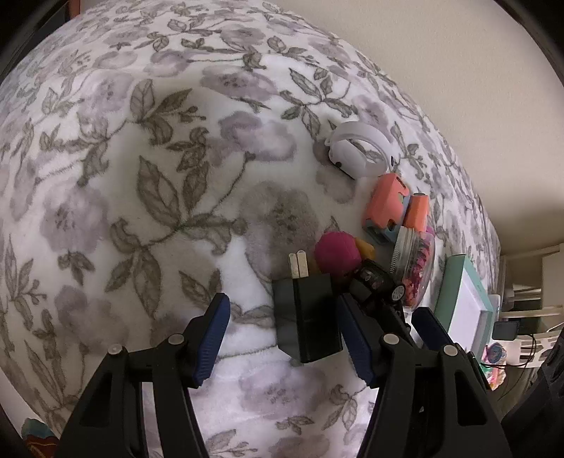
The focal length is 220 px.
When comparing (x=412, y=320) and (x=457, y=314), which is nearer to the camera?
(x=412, y=320)

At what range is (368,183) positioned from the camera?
19.8cm

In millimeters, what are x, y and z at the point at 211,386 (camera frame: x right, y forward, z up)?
(-49, 122, -101)

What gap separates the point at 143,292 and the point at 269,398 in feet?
0.390

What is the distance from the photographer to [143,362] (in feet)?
0.191

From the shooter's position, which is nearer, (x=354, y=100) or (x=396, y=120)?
(x=354, y=100)

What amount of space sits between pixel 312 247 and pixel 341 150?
9.2 cm

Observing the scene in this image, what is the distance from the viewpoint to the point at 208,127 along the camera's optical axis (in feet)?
0.489

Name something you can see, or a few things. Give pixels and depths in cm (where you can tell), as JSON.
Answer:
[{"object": "black toy car", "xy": [379, 285], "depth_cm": 11.1}, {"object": "clear jar", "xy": [416, 268]}, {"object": "teal tray", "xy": [455, 282], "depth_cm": 20.5}]

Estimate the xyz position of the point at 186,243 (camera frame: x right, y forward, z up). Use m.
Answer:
(-0.062, 0.133, -0.001)

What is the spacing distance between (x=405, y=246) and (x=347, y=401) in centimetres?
14.9

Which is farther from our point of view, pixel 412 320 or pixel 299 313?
pixel 412 320

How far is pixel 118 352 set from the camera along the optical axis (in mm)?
55

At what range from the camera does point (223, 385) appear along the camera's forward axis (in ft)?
0.410

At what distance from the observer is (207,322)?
0.272ft

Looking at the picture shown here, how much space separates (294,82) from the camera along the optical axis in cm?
18.9

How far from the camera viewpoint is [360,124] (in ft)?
0.506

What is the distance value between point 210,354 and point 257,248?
0.085m
